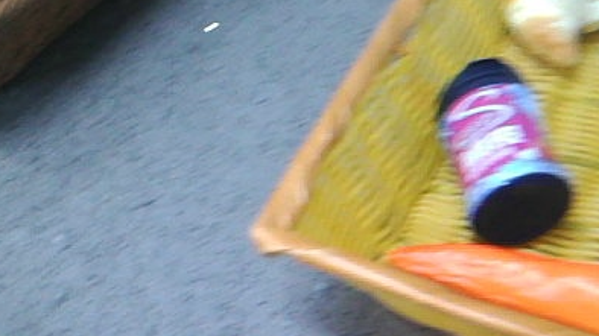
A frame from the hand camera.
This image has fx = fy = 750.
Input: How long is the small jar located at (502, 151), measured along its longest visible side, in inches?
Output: I make the small jar located at (502, 151) about 4 in.
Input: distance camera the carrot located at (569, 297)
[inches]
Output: The camera is 12 in from the carrot located at (569, 297).
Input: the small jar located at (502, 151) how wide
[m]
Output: It's about 0.04 m across.
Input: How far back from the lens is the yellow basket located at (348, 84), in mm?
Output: That's 341 mm.
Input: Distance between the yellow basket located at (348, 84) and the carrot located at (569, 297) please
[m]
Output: Looks like 0.14 m.
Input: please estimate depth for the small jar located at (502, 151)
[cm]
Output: It's about 33 cm away.
